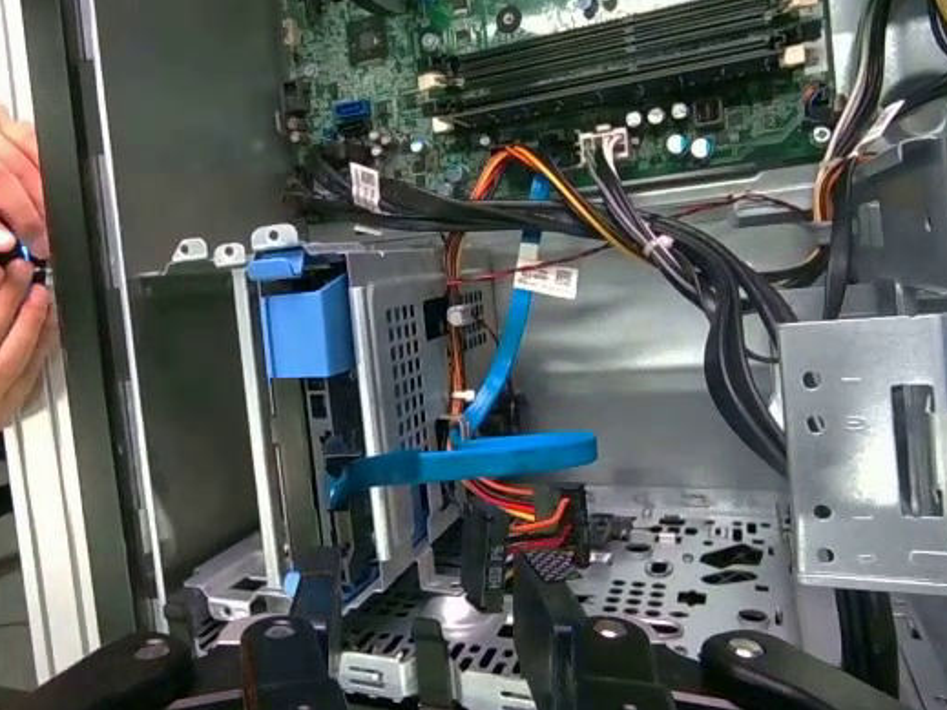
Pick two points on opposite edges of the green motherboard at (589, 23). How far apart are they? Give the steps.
True size ~ 24.5 cm
Opposite edges: (283, 23), (825, 23)
Size in pixels = 825 - 283 = 542 px
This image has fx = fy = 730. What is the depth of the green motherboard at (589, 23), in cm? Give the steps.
Depth = focal length * true size / size in pixels = 730 * 24.5 / 542 = 33.0 cm
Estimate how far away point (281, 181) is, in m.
0.365
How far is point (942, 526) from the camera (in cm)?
15.3
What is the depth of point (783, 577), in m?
0.255
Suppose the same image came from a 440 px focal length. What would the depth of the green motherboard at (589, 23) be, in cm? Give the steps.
Depth = focal length * true size / size in pixels = 440 * 24.5 / 542 = 19.9 cm
